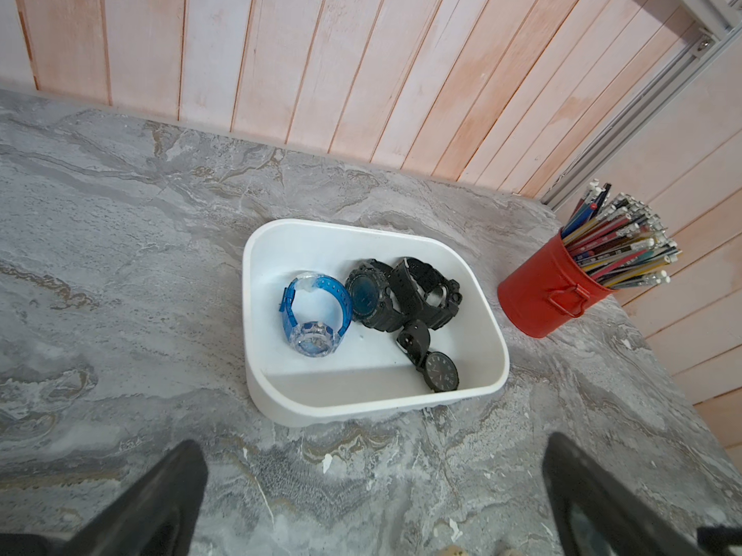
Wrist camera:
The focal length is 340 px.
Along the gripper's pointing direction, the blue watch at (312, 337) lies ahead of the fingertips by 164 mm.
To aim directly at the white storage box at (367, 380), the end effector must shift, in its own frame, down.
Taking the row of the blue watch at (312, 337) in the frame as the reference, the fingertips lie below it.
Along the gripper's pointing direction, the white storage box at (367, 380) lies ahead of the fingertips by 171 mm.
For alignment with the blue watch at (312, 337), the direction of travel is left.
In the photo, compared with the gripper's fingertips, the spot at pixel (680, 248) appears higher.
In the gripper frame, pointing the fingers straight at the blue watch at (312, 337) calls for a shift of 51 mm left and 98 mm down.
